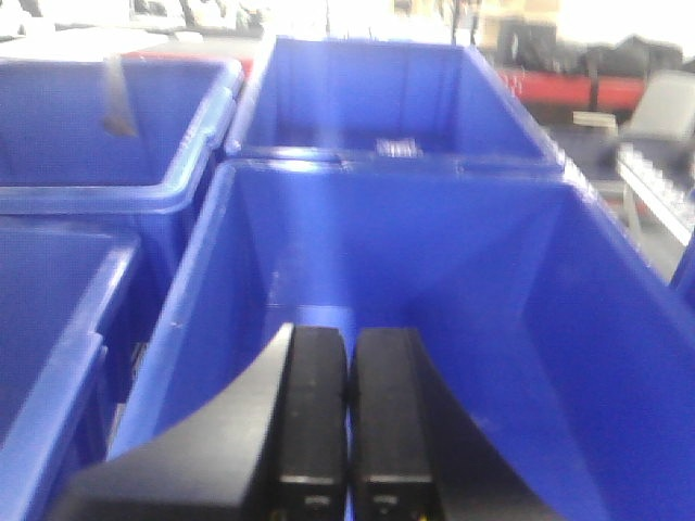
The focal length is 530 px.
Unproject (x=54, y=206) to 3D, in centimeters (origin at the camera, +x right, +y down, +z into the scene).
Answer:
(-21.3, -2.3, 41.2)

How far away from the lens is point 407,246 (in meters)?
0.556

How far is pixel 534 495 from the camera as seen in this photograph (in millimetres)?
71

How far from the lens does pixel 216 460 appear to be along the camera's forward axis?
0.225ft

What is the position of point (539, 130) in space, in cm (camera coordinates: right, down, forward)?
(23.3, -12.0, 61.2)

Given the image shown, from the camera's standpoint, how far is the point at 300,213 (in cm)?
53.7

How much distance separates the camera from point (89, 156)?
2.420 ft

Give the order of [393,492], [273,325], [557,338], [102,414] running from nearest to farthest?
1. [393,492]
2. [102,414]
3. [557,338]
4. [273,325]

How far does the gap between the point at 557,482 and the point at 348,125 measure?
0.670 metres

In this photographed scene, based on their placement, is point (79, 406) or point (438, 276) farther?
point (438, 276)

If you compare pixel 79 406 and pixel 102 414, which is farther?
pixel 102 414

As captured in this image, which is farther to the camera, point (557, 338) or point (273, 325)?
point (273, 325)

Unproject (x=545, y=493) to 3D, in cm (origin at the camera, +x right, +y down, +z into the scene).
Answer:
(16.6, 20.2, 42.5)

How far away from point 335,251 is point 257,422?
48.0 centimetres

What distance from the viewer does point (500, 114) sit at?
27.40 inches

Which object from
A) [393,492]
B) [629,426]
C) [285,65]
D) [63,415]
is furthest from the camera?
[285,65]

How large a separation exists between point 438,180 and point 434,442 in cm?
45.3

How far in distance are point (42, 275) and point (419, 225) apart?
33.8 centimetres

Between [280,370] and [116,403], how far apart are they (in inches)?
13.85

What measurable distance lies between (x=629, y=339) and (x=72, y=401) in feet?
1.251

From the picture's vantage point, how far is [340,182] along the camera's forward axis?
51.9cm

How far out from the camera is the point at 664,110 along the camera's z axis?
2117 millimetres

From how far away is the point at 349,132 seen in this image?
3.138 ft
